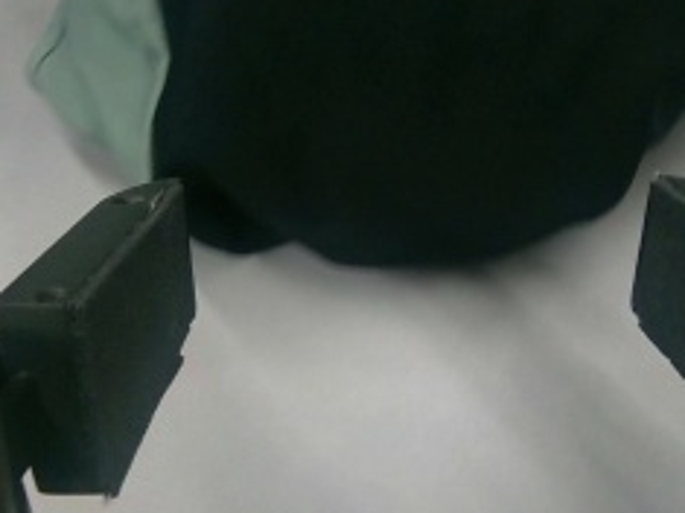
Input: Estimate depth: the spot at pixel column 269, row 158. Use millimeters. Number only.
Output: 153
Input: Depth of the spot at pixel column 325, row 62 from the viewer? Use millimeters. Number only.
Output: 143
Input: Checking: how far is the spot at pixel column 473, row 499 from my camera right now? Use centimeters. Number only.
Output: 14.0
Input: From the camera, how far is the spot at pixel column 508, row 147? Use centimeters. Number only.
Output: 14.5
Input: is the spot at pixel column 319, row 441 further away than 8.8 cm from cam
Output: yes
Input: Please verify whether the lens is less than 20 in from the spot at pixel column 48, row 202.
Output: yes
